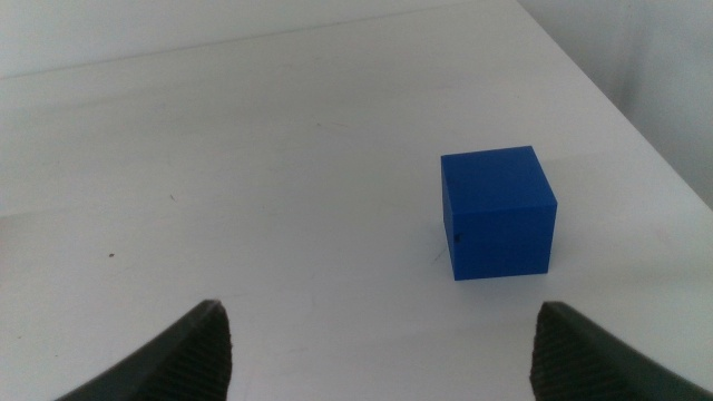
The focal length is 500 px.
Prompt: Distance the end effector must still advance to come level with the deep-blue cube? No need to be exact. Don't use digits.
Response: One hundred thirty-eight millimetres.

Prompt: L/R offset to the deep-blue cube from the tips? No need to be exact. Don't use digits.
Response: Right sixty-four millimetres.

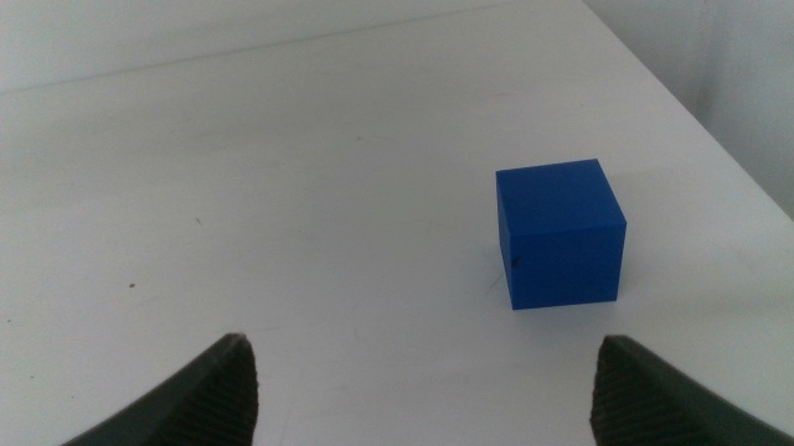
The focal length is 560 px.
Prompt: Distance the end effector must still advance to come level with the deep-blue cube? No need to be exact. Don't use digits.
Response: One hundred thirty-seven millimetres.

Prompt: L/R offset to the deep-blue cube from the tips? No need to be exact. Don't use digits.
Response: Right sixty-six millimetres.

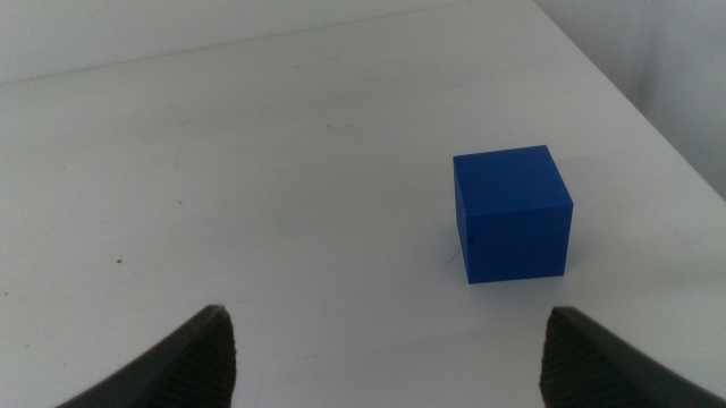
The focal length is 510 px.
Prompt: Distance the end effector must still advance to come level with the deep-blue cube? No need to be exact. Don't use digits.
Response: One hundred thirty-eight millimetres.

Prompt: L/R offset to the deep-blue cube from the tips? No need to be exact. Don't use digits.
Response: Right sixty-seven millimetres.

